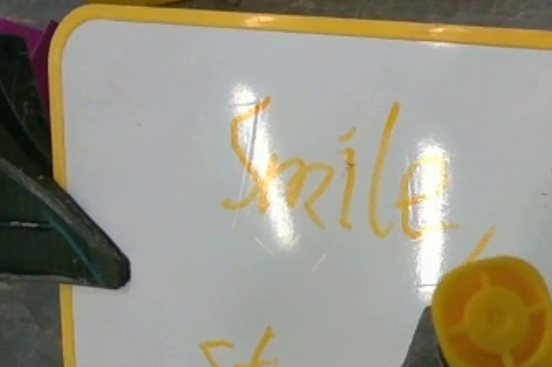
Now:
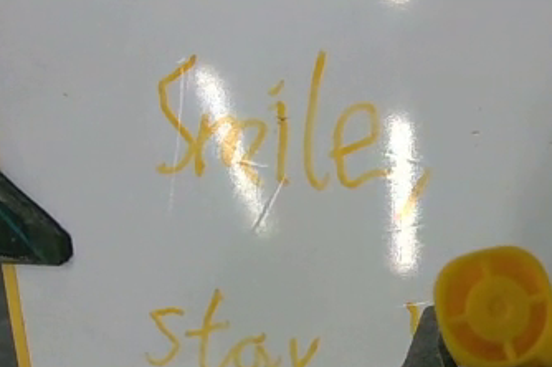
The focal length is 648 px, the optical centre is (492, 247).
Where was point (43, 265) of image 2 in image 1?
[101, 288]
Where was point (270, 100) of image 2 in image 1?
[340, 145]
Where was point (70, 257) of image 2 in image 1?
[127, 281]
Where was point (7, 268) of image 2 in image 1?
[64, 288]
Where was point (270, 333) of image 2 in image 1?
out of view
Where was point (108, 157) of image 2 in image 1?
[173, 188]
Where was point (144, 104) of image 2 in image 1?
[214, 140]
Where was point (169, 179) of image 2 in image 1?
[232, 214]
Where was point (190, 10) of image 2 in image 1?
[269, 53]
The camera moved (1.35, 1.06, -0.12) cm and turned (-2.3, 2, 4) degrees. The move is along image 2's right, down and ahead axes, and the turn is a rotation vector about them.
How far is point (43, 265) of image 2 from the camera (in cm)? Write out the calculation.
Same point in image 1: (101, 288)
Lens distortion: too large to triangulate
Depth by eye ≈ 26.3 cm
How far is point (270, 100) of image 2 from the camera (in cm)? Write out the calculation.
Same point in image 1: (340, 145)
Lens distortion: small
With the camera's turn undone = (340, 145) rotated by (2.3, -2, -4) degrees = (307, 129)
Disparity in x = 307 - 270 = 37 px
Pixels from centre = 307 - 492 = -185 px
Depth = (focal length * move right - pixels from centre * move ahead) / disparity = (648 * 1.35 - (-185) * (-0.12)) / 37 = (874.8 - 22.2) / 37 = 852.6 / 37 = 23.0 cm
